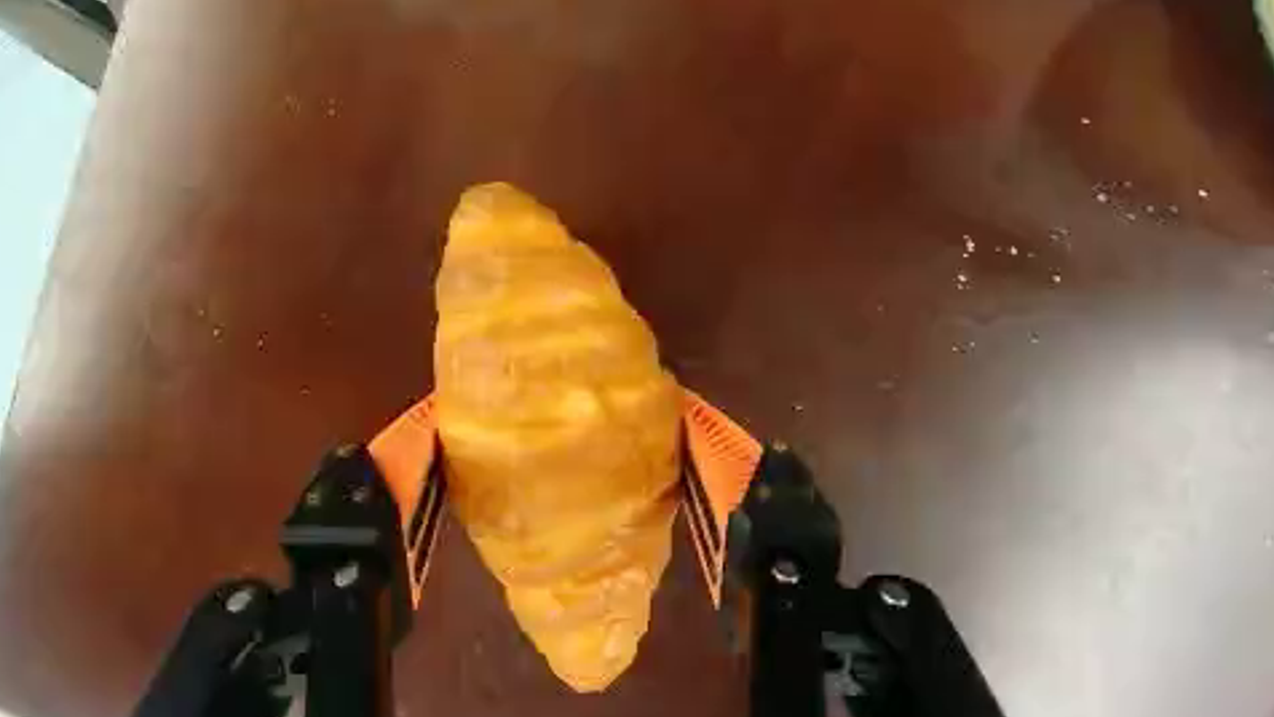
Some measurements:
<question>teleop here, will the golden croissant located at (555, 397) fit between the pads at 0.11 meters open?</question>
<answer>Yes</answer>
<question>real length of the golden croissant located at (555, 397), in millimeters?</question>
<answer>126 millimeters</answer>
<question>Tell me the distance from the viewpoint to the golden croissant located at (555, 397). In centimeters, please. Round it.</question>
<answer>15 centimeters</answer>
